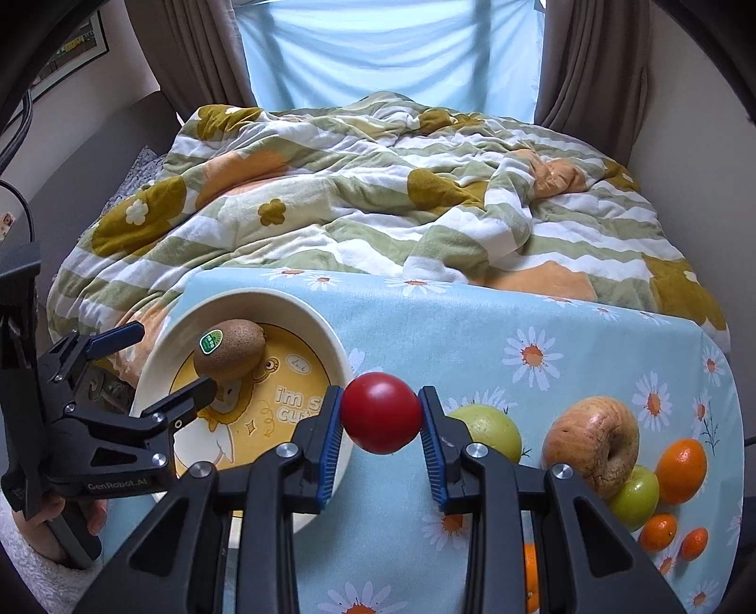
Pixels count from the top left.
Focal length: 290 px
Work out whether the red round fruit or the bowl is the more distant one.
The bowl.
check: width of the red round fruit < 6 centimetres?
Yep.
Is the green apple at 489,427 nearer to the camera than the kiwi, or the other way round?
The green apple.
